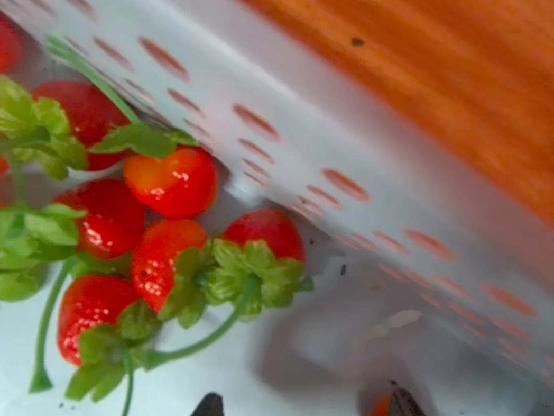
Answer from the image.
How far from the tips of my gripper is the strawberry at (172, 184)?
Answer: 7.0 cm.
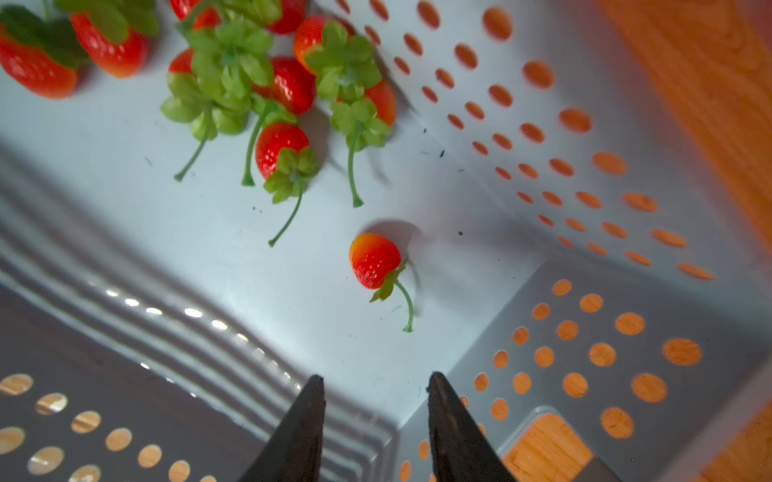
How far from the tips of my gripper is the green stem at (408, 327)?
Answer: 5.5 cm.
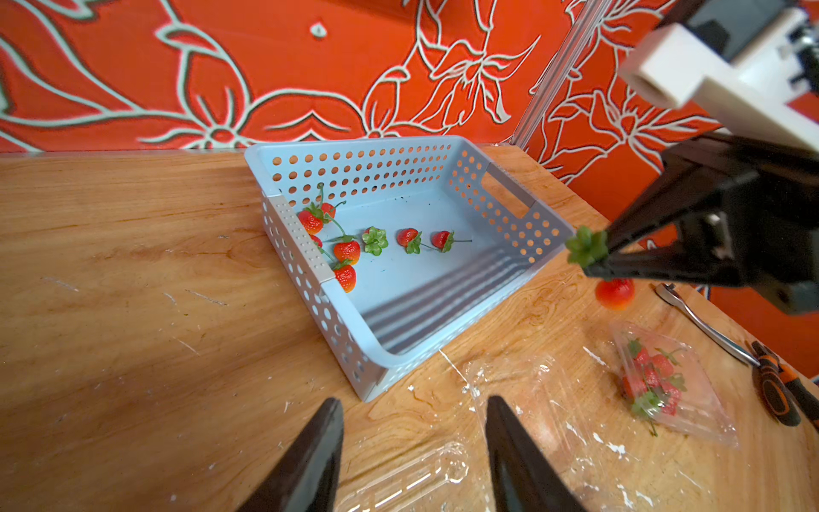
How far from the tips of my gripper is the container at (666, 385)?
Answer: 32.4 cm.
